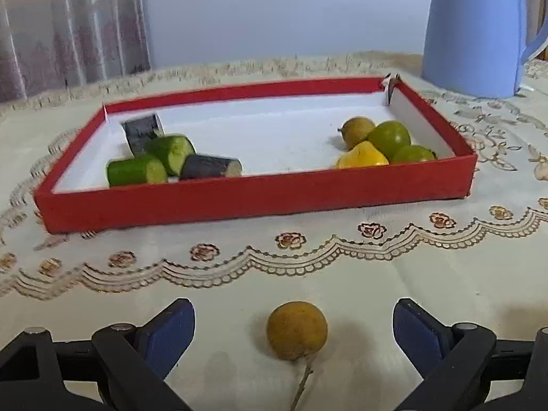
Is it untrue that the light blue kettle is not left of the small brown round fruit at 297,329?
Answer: no
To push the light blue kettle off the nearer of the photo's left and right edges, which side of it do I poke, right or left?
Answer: left
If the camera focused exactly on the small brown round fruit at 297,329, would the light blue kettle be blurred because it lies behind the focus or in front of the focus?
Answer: behind the focus
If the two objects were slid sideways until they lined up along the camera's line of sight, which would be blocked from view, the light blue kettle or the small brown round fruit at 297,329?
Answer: the light blue kettle
